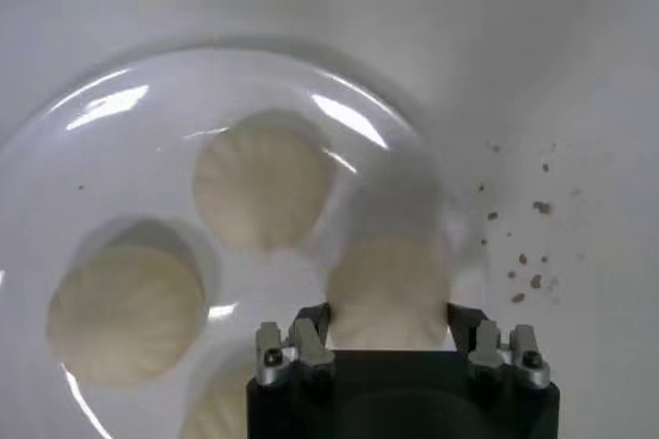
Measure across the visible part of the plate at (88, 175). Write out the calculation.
Physical size ≈ 21.8 cm
Opposite edges: (122, 66), (246, 359)
Apparent size = √((246 - 122)² + (359 - 66)²) = 318 px
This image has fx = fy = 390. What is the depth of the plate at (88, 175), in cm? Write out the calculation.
Distance from the camera = focal length × physical size / apparent size = 390 × 21.8 / 318 = 26.7 cm
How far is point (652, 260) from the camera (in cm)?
34.2
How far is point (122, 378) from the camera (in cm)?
24.9
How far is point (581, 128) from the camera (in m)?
0.33
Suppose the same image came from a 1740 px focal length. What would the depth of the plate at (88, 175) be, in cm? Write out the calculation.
Distance from the camera = focal length × physical size / apparent size = 1740 × 21.8 / 318 = 119.3 cm
